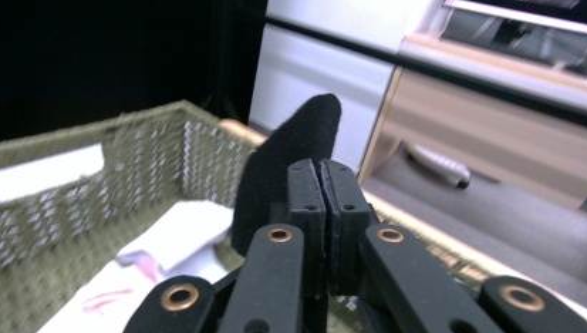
Where in the image can you see any sock?
Answer:
(273, 175)
How far is pixel (167, 27) from where the picture was taken in m?
Answer:
1.27 metres
